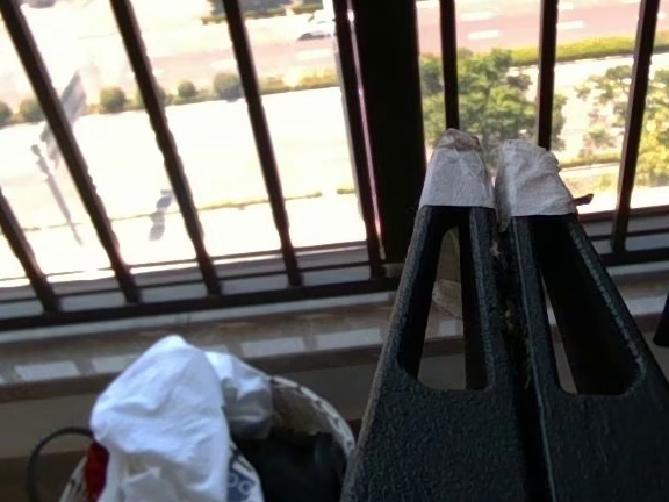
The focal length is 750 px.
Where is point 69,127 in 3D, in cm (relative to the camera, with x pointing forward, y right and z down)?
(100.6, -33.8, -16.1)

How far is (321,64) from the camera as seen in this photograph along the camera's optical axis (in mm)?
968

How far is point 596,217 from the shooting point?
1119mm

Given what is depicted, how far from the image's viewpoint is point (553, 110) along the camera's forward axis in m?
0.996

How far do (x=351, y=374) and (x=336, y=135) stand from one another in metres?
0.376

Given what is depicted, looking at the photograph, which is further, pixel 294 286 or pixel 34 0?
pixel 294 286

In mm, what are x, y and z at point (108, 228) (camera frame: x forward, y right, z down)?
(1120, -318, -34)

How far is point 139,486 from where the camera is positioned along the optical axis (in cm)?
87.2

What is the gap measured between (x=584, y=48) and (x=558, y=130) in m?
0.134

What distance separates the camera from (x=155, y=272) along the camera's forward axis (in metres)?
1.215

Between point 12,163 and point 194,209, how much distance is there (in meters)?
0.246

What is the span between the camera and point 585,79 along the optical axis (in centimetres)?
96.6

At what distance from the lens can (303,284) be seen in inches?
46.47

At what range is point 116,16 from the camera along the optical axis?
35.08 inches

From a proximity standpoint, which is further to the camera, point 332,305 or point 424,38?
point 332,305

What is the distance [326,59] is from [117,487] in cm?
56.3

